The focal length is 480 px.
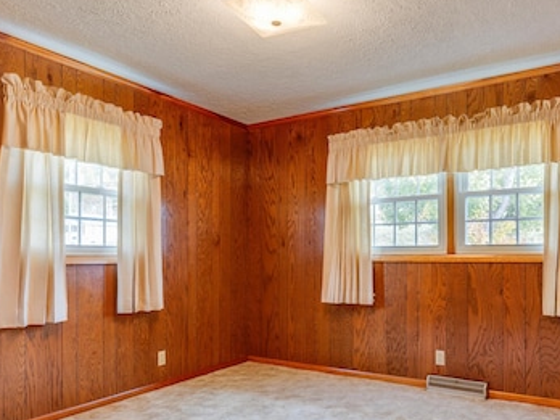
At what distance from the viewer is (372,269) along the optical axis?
3995 mm

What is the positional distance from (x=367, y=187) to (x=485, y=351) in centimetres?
162

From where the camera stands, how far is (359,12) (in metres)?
2.74

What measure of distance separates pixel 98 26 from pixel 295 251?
2.47 metres

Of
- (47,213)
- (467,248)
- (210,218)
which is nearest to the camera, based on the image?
(47,213)

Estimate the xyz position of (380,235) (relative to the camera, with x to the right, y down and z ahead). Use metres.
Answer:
(0.88, 0.23, 4.06)

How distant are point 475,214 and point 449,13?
1.55m

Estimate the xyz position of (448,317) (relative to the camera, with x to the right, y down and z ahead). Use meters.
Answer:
(1.33, 0.85, 3.61)

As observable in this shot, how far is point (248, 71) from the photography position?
3622mm

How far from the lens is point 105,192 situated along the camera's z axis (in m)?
3.62

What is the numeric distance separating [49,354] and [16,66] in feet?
5.97

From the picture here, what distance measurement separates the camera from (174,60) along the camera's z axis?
3.44 meters

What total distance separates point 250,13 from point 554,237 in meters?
2.40

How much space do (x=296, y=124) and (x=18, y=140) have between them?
244 centimetres

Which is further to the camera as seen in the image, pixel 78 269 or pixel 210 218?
pixel 210 218

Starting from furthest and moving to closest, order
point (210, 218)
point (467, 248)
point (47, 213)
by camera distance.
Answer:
point (210, 218) > point (467, 248) > point (47, 213)

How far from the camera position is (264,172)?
485 centimetres

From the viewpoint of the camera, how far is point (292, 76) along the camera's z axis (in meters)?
3.71

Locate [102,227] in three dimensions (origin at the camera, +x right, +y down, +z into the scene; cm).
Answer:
(-129, 14, 359)

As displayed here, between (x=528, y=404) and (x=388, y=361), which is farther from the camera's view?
(x=388, y=361)

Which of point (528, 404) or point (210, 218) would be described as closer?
point (528, 404)

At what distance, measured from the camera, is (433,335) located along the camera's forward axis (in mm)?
3660

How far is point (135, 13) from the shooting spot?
9.25ft
